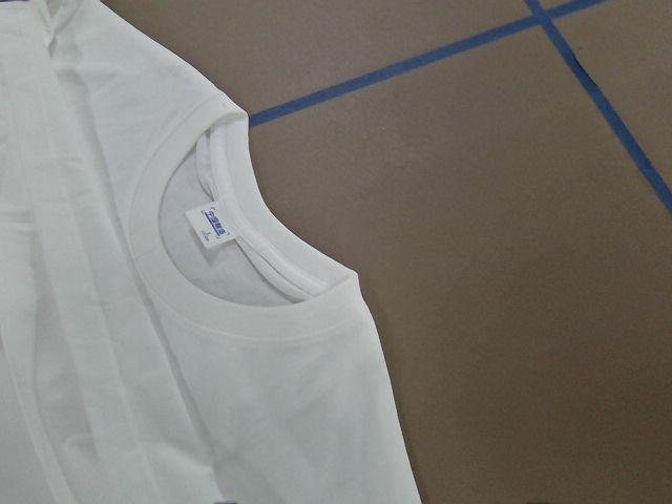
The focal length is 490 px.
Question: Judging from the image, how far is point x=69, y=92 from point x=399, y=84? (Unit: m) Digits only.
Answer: 0.251

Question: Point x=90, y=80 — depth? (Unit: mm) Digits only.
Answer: 373

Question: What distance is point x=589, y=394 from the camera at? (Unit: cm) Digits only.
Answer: 29.0

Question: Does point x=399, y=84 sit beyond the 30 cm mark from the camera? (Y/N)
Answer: Y

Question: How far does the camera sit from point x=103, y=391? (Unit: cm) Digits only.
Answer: 28.7

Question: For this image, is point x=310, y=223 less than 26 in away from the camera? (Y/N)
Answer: Y

